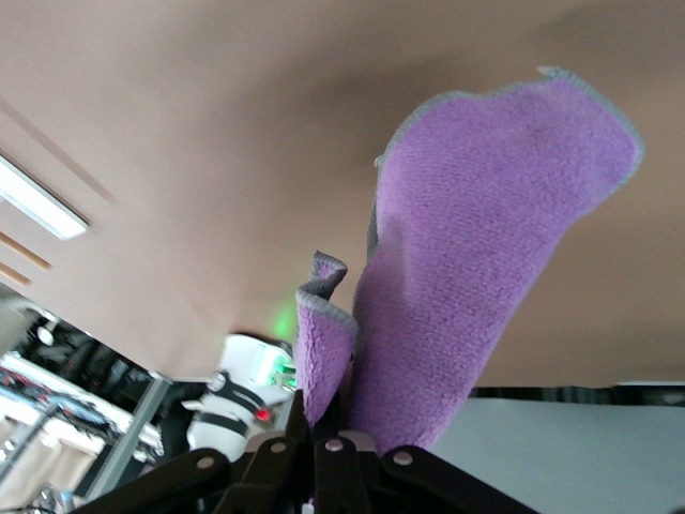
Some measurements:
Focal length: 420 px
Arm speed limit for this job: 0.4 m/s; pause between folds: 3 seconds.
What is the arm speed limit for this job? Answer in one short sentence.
The arm speed limit is 0.4 m/s.
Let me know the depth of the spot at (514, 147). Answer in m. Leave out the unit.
0.175
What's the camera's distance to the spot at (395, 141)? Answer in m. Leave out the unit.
0.193
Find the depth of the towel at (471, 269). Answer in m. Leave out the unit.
0.159
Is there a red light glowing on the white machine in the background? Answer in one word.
Yes
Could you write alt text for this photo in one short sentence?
A black gripper holds up a fuzzy cloth with a grey border, with a robot arm in the background.
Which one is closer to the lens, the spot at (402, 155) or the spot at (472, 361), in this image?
spot at (472, 361)
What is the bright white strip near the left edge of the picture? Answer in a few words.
A ceiling light
